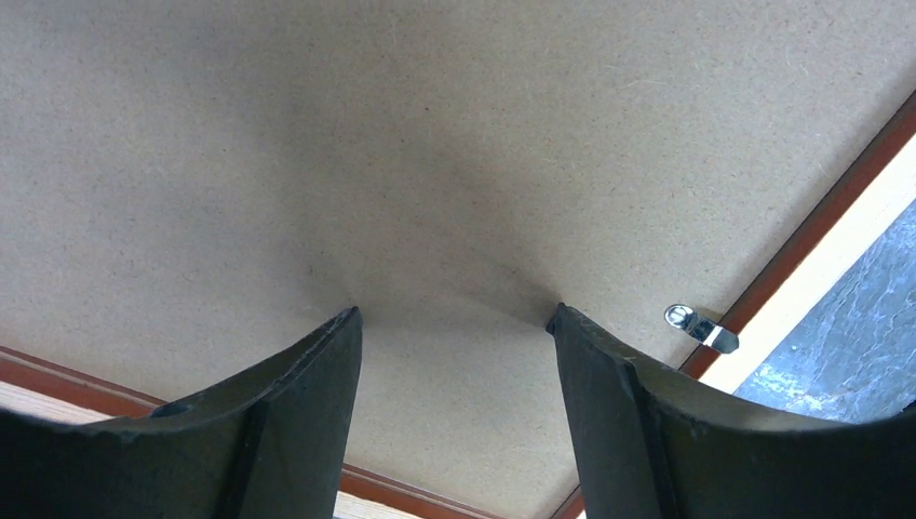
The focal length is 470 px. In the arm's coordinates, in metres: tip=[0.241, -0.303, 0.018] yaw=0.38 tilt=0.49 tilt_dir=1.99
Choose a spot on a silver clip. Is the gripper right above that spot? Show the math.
Silver clip: at (682, 318)
Going straight down, the gripper lands at: (459, 314)
Offset right in the picture ≈ 0.072 m
Offset up in the picture ≈ 0.000 m
Picture right, in the arm's axes = (cos(yaw), sin(yaw)) = (cos(0.38), sin(0.38)) = (0.929, 0.371)
Picture up, in the arm's axes = (-sin(yaw), cos(yaw)) = (-0.371, 0.929)
Move = offset right × picture right + offset up × picture up = 0.072 × (0.929, 0.371) + 0.000 × (-0.371, 0.929) = (0.067, 0.027) m
Goal = tip + move = (0.241, -0.303) + (0.067, 0.027) = (0.308, -0.276) m
Distance to move = √(0.067² + 0.027²) = 0.072 m
Lined up (within 0.02 m)? 0.072 ≥ 0.02, so no
